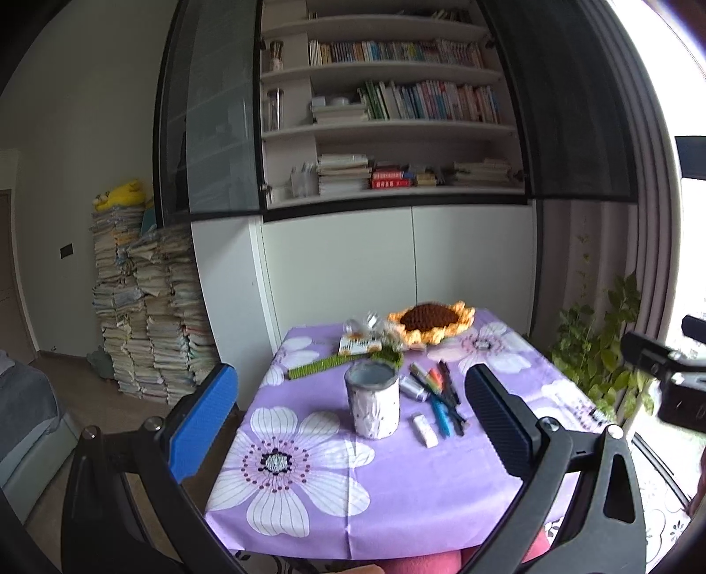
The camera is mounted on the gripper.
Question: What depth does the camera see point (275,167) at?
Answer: 90.5 cm

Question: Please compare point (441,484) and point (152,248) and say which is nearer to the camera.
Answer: Point (441,484)

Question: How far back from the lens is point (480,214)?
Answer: 88.4 cm

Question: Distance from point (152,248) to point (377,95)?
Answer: 113.5 cm

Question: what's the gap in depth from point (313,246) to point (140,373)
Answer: 17.2 cm

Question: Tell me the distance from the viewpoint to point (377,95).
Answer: 88.8 cm

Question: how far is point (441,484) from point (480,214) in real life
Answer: 88.4 cm

